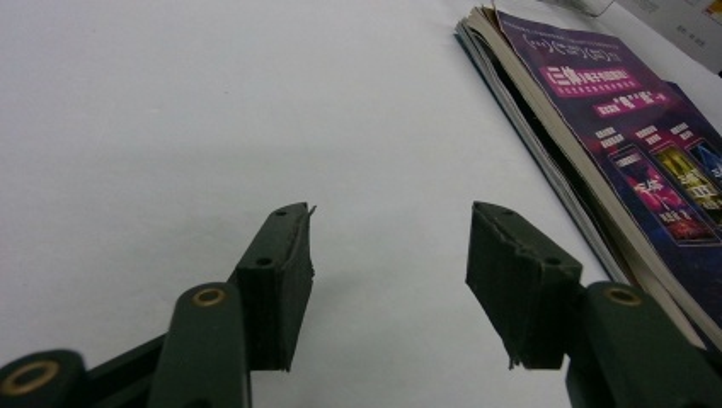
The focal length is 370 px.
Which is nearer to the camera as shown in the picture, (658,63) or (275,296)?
(275,296)

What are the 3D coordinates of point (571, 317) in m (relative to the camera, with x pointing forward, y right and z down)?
(0.071, 0.041, 0.022)

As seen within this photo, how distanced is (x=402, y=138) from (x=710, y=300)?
160 millimetres

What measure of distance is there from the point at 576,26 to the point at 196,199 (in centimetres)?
42.2

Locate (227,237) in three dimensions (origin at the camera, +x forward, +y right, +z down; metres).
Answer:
(0.130, -0.047, 0.012)

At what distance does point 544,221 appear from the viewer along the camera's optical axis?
19.3 cm

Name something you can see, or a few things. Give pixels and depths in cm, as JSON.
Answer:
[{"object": "white table", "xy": [172, 119], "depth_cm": 15.0}]

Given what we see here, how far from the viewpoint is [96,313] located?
10.4cm

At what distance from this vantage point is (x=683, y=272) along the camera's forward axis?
0.562 ft

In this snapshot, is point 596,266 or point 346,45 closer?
point 596,266

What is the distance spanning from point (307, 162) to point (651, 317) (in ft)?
0.422

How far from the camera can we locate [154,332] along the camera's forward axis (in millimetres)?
107

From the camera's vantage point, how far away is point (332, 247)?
0.142 metres

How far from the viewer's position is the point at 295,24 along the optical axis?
21.5cm

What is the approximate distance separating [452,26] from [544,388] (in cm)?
25.3

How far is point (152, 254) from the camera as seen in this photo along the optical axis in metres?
0.119

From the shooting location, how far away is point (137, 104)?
0.148 metres

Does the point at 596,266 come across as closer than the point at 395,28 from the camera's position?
Yes
